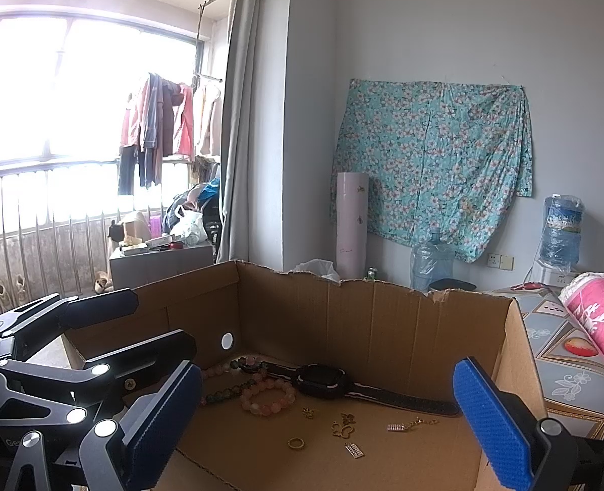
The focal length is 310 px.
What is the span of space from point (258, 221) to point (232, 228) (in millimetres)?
190

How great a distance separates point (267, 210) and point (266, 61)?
3.582 ft

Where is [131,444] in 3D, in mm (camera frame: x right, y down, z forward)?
(-49, 53, 63)

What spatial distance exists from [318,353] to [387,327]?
0.095 meters

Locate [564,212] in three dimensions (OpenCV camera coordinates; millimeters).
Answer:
(1550, -250, 1360)

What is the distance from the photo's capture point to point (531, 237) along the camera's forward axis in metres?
1.724

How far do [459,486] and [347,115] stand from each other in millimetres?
2548

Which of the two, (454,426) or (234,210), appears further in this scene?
(234,210)

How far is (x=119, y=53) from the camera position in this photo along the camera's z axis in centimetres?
223.7

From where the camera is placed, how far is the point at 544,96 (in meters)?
1.472

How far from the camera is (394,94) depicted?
2.129 meters

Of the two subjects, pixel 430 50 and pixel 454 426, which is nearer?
pixel 454 426

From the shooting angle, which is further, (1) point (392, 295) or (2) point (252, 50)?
(2) point (252, 50)

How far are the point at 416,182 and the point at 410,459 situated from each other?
2.188m

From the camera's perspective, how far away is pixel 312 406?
0.956 ft

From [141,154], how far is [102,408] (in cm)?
253.3

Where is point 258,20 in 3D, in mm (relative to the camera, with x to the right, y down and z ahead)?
(-371, -1742, 1921)

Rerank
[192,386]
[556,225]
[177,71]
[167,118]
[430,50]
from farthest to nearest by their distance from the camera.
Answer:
[177,71] > [167,118] > [430,50] > [556,225] > [192,386]

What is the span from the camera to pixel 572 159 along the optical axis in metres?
1.439

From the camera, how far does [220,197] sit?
213.5 centimetres

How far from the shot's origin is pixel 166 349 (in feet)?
0.454

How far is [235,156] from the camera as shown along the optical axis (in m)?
2.064

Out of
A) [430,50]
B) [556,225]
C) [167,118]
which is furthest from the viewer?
[167,118]
